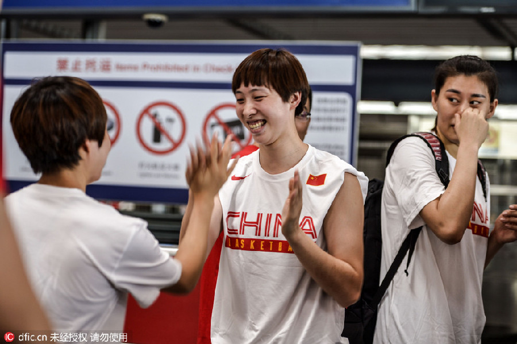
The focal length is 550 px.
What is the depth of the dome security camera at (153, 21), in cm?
492.2
